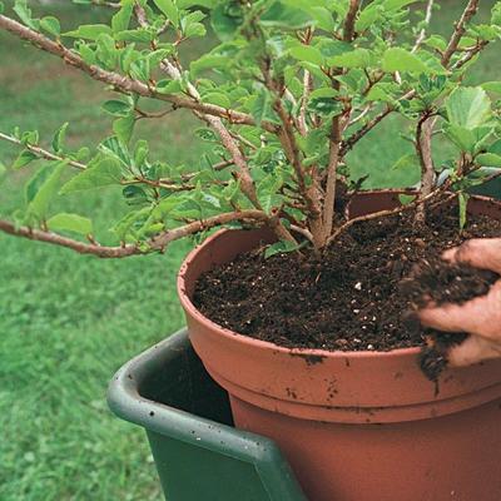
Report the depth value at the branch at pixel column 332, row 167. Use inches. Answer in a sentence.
The z-distance from the camera to the branch at pixel column 332, row 167 is 39.9 inches.

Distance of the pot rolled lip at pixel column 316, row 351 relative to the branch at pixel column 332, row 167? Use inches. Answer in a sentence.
The pot rolled lip at pixel column 316, row 351 lies at a distance from the branch at pixel column 332, row 167 of about 7.1 inches.

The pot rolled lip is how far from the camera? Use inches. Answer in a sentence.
The depth of the pot rolled lip is 35.1 inches.

